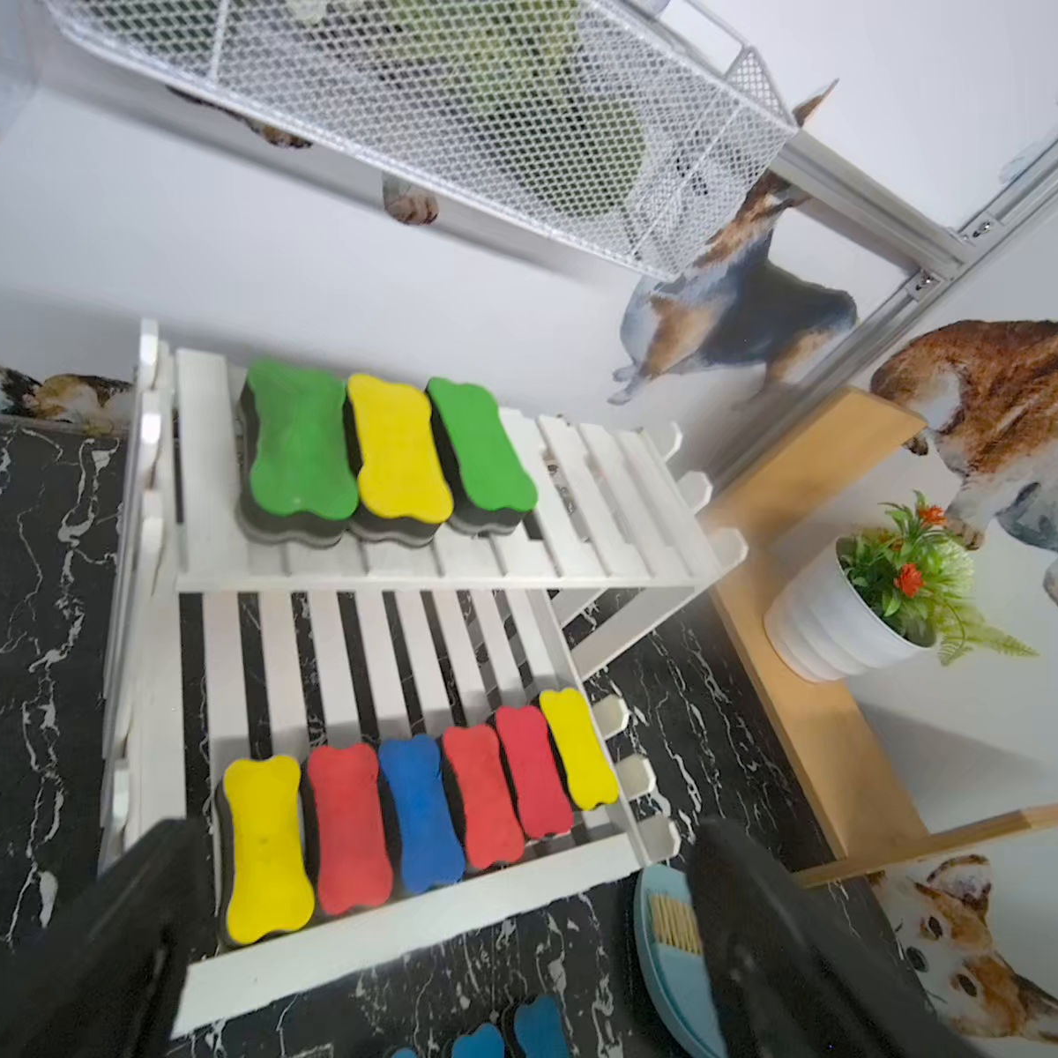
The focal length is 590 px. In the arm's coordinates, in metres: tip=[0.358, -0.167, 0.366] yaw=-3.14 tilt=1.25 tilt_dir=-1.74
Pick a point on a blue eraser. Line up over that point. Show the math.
Blue eraser: at (435, 861)
Spot straight below the gripper: (209, 997)
Offset right in the picture ~ 0.092 m
Offset up in the picture ~ 0.053 m
Picture right, in the arm's axes = (cos(yaw), sin(yaw)) = (cos(-3.14), sin(-3.14)) = (-1.000, -0.002)
Picture up, in the arm's axes = (-sin(yaw), cos(yaw)) = (0.002, -1.000)
Move = offset right * picture right + offset up * picture up = 0.092 * (-1.000, -0.002) + 0.053 * (0.002, -1.000) = (-0.092, -0.053) m
Target = tip + move = (0.358, -0.167) + (-0.092, -0.053) = (0.266, -0.220) m
Distance to move = sqrt((-0.092)**2 + (-0.053)**2) = 0.106 m
Lined up to begin with (within 0.02 m)? 0.106 >= 0.02, so no
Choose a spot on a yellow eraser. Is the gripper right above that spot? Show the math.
Yellow eraser: at (565, 707)
Spot straight below the gripper: (209, 997)
Offset right in the picture ~ 0.183 m
Offset up in the picture ~ 0.148 m
Picture right, in the arm's axes = (cos(yaw), sin(yaw)) = (cos(-3.14), sin(-3.14)) = (-1.000, -0.002)
Picture up, in the arm's axes = (-sin(yaw), cos(yaw)) = (0.002, -1.000)
Move = offset right * picture right + offset up * picture up = 0.183 * (-1.000, -0.002) + 0.148 * (0.002, -1.000) = (-0.183, -0.148) m
Target = tip + move = (0.358, -0.167) + (-0.183, -0.148) = (0.175, -0.315) m
Distance to move = sqrt((-0.183)**2 + (-0.148)**2) = 0.235 m
Lined up (within 0.02 m)? 0.235 >= 0.02, so no
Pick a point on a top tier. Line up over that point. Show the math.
Top tier: at (612, 531)
Spot straight below the gripper: (209, 997)
Offset right in the picture ~ 0.128 m
Offset up in the picture ~ 0.171 m
Picture right, in the arm's axes = (cos(yaw), sin(yaw)) = (cos(-3.14), sin(-3.14)) = (-1.000, -0.002)
Picture up, in the arm's axes = (-sin(yaw), cos(yaw)) = (0.002, -1.000)
Move = offset right * picture right + offset up * picture up = 0.128 * (-1.000, -0.002) + 0.171 * (0.002, -1.000) = (-0.128, -0.171) m
Target = tip + move = (0.358, -0.167) + (-0.128, -0.171) = (0.230, -0.338) m
Distance to move = sqrt((-0.128)**2 + (-0.171)**2) = 0.214 m
Lined up to begin with (within 0.02 m)? 0.214 >= 0.02, so no
